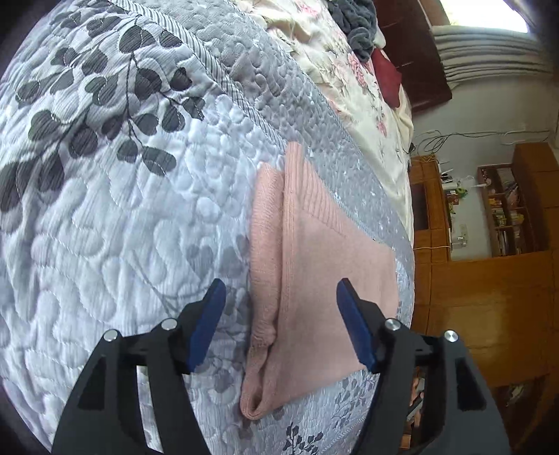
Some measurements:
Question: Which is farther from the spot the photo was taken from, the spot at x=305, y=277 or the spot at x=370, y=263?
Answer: spot at x=370, y=263

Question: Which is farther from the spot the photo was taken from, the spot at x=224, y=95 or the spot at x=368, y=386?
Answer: spot at x=368, y=386

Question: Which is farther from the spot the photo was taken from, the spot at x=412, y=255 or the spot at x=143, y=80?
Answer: spot at x=412, y=255

